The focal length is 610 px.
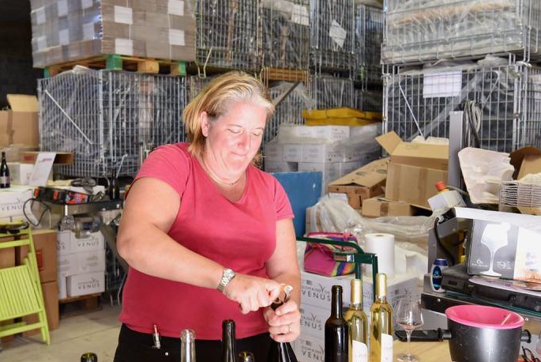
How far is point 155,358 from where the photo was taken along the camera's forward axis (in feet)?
5.60

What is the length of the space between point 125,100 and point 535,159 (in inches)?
120

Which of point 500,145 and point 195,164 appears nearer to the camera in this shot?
point 195,164

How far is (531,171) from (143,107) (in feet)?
9.83

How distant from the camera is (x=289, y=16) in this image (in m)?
6.44

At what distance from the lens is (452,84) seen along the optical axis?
16.4 feet

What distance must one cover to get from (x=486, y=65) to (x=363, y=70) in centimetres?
267

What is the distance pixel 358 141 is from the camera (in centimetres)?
602

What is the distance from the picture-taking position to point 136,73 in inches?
197

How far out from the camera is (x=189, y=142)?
1.84 metres

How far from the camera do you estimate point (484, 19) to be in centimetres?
468

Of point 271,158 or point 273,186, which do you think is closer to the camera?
point 273,186

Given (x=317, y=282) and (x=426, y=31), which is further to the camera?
(x=426, y=31)

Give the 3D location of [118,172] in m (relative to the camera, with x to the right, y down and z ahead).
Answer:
(-1.27, -0.07, 4.99)

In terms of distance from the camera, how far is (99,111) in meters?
4.84

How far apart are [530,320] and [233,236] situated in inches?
47.8

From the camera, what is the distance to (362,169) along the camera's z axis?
5.63 m

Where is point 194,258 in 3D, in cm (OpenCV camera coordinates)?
(-19, 19, 149)

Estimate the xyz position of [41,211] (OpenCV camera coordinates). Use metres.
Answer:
(-1.80, 0.24, 4.61)

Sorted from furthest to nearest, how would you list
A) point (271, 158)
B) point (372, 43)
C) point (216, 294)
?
point (372, 43) → point (271, 158) → point (216, 294)

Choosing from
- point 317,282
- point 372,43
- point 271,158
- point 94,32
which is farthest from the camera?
point 372,43

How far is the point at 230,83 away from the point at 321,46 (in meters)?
5.22

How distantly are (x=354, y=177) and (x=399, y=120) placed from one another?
62 centimetres
